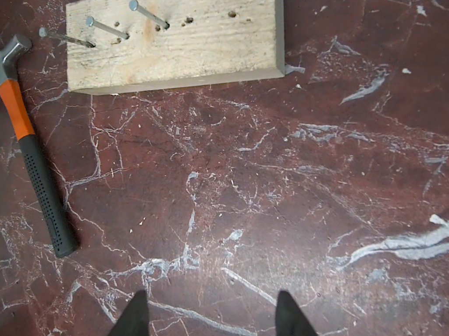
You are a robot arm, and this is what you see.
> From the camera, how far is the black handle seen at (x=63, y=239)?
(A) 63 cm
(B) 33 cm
B
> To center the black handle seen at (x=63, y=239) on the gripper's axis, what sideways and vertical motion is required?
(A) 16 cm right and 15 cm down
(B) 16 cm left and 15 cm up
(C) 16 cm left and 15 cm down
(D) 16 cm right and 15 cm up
C
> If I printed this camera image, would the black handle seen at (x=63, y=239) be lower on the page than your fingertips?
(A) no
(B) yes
A
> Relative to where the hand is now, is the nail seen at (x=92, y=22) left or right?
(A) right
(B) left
B
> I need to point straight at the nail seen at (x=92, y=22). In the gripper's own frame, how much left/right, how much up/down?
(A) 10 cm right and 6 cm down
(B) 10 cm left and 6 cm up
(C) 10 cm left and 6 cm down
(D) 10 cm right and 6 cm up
B
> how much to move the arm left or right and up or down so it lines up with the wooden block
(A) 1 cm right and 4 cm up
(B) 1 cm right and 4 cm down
A
